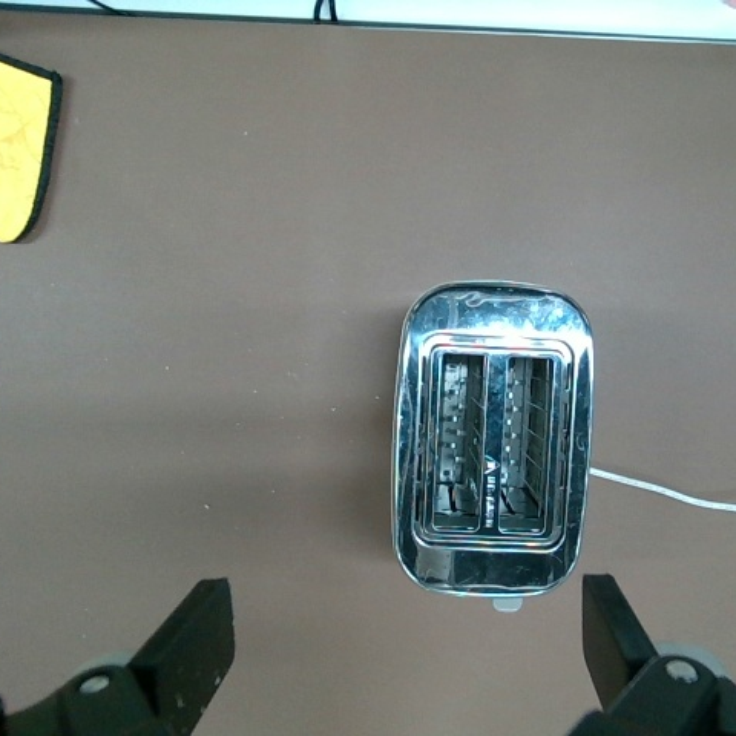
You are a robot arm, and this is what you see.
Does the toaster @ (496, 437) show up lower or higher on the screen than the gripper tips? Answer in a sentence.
The toaster @ (496, 437) is higher in the image.
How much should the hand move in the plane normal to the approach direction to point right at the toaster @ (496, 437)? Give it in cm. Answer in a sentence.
The sideways and vertical offset from the gripper's axis to the toaster @ (496, 437) is 5.2 cm right and 2.8 cm down.
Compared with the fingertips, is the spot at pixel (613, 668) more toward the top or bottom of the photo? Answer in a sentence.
The spot at pixel (613, 668) is closer to the bottom edge than the fingertips.
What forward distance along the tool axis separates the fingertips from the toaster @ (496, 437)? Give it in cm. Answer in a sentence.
Ignoring sideways offset, the toaster @ (496, 437) is ahead of the fingertips along the gripper's pointing direction by 30.2 cm.
